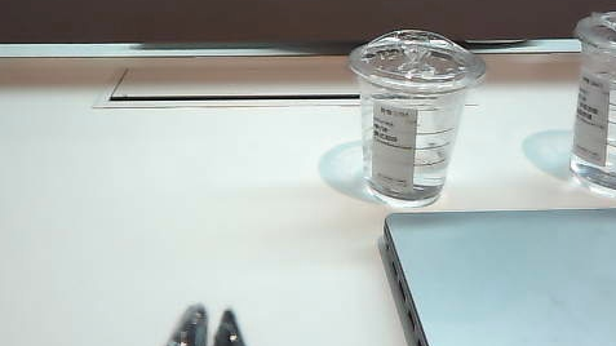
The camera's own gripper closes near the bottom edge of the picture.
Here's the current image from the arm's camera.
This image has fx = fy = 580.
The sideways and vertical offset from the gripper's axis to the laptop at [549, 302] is 16 centimeters right and 18 centimeters down.
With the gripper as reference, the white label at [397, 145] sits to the right.
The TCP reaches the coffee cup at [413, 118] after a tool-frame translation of 10 centimeters right, 13 centimeters down and 28 centimeters forward.
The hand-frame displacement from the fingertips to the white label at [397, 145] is 10 centimeters right, 15 centimeters down and 28 centimeters forward.
